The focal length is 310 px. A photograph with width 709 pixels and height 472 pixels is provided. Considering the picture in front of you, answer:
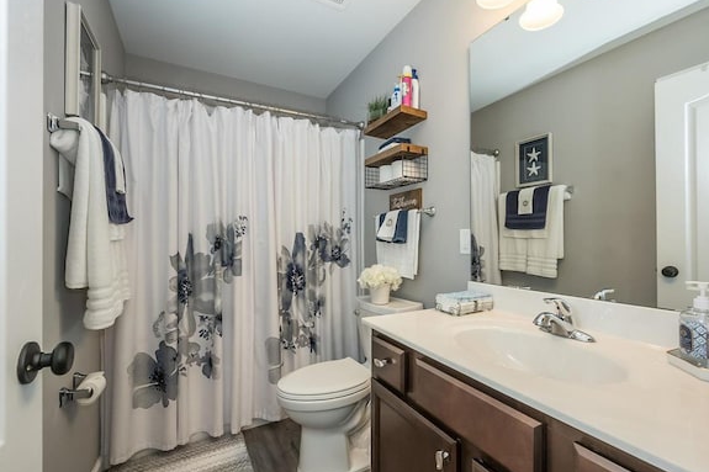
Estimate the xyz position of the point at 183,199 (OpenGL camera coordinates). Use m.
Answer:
(-0.94, 0.20, -1.76)

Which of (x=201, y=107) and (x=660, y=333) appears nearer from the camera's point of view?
(x=660, y=333)

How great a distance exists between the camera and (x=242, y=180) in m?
1.91

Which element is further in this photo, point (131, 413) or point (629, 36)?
point (131, 413)

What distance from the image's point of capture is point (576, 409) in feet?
1.72

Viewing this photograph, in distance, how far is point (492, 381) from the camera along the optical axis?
0.66m

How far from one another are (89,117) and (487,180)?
5.72 feet

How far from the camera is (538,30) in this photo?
1.18m

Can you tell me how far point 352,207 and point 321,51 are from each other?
1.09 metres

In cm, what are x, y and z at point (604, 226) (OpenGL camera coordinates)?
(80, 3, -96)

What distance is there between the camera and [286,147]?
2056 millimetres

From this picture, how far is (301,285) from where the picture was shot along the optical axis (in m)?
2.07

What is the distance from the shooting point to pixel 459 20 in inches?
58.4

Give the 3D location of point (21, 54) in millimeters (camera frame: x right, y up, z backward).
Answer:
(-549, 298, -543)

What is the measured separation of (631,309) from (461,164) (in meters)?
0.87

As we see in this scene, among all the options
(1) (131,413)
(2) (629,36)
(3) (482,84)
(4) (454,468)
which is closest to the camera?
(4) (454,468)

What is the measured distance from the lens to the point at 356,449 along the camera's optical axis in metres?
1.63

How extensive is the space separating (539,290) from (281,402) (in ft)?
3.96

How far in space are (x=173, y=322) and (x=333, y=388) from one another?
0.96 m

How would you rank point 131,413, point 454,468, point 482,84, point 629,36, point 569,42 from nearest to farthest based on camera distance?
point 454,468, point 629,36, point 569,42, point 482,84, point 131,413

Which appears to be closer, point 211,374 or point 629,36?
point 629,36

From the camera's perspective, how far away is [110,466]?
1.56m

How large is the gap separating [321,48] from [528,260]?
1912 mm
